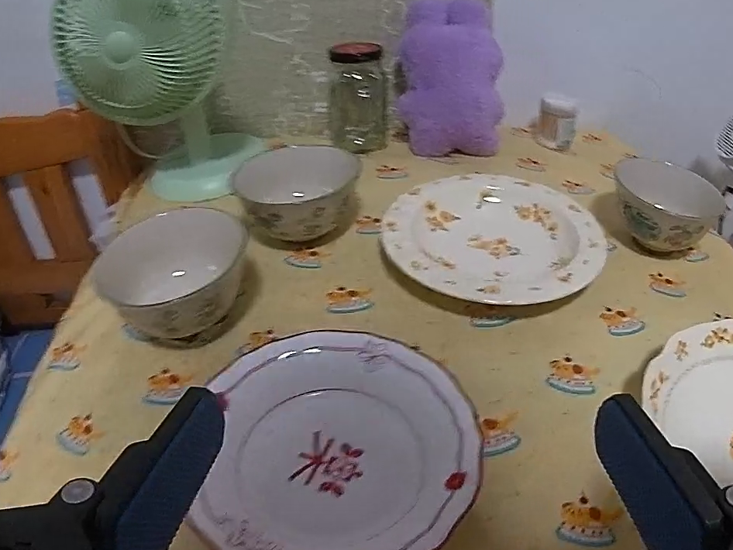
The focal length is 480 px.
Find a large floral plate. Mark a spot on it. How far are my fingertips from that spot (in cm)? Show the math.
Where the fingertips would meet: at (407, 382), depth ≈ 13.1 cm
Large floral plate: at (493, 236), depth ≈ 46.7 cm
Forward = object depth − fingertip depth = 46.7 − 13.1 = 33.6 cm
Right of the fingertips ≈ 8.4 cm
Down from the fingertips ≈ -5.6 cm
Total distance = √(forward² + right² + down²) = √(33.6² + 8.4² + (-5.6)²) = 35.1 cm
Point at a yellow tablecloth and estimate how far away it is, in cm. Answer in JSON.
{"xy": [504, 338], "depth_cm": 36.4}
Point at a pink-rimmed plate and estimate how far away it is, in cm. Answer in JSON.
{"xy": [338, 452], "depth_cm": 27.6}
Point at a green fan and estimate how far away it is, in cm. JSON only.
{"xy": [141, 57], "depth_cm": 38.8}
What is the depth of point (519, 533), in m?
0.235
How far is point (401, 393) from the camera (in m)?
0.300
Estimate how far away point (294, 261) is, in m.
0.443
